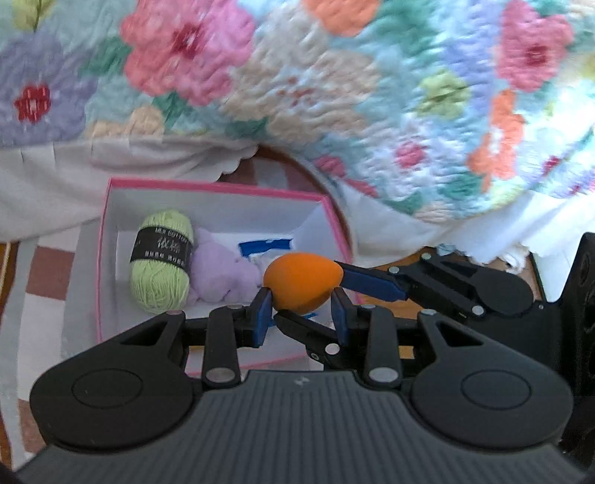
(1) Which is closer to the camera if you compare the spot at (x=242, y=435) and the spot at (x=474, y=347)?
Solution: The spot at (x=242, y=435) is in front.
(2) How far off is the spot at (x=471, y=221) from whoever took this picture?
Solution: Approximately 0.562 m.
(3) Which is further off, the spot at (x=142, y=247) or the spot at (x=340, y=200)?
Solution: The spot at (x=340, y=200) is the farther one.
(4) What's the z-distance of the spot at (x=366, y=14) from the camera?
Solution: Estimated at 0.177 m.
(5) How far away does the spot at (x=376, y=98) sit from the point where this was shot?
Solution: 0.252 m or so.
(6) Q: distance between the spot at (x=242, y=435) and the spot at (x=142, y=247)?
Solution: Close to 0.271 m.
